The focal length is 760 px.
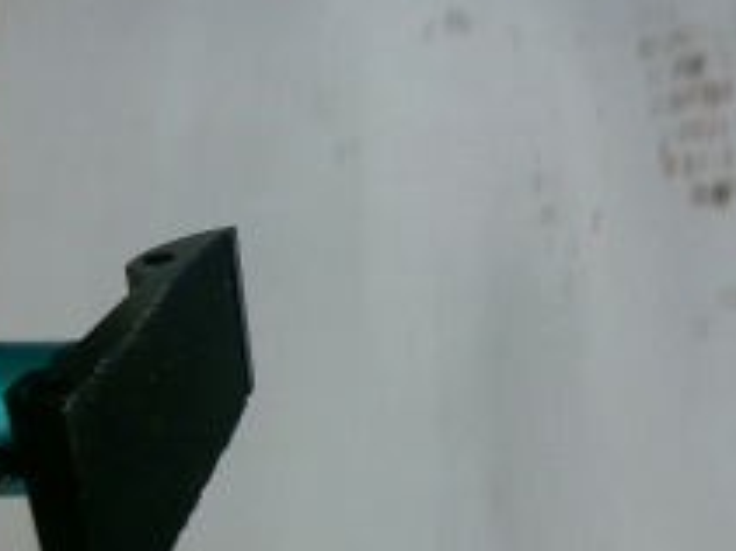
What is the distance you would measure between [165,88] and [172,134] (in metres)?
0.017

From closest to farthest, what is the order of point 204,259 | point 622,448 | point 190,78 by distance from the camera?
point 204,259, point 622,448, point 190,78

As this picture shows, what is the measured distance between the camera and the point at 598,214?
230mm

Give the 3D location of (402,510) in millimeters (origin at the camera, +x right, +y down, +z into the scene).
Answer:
(11, 66, 219)

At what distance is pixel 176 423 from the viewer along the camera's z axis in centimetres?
8.6

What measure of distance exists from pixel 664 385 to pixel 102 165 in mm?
189

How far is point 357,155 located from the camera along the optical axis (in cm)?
24.5

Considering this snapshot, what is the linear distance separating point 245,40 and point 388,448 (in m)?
0.143

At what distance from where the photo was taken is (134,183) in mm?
253

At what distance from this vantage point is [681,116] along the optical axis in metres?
0.234

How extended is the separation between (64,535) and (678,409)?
0.186m

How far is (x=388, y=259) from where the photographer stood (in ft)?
0.774

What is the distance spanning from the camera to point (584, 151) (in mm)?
236

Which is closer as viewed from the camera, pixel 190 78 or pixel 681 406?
pixel 681 406

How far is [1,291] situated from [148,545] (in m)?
0.194

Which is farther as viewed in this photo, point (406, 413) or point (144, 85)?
point (144, 85)

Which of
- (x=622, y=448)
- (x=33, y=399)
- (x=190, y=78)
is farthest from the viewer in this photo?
(x=190, y=78)

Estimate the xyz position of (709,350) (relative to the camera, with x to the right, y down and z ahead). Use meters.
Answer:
(0.102, 0.023, 0.217)

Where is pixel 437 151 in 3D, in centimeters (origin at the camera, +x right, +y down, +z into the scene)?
(2.3, -4.0, 24.2)

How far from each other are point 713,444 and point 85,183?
0.209 m

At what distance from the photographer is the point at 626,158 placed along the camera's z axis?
0.766ft

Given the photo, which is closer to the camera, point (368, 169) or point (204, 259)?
point (204, 259)

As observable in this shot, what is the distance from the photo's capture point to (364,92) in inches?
9.85
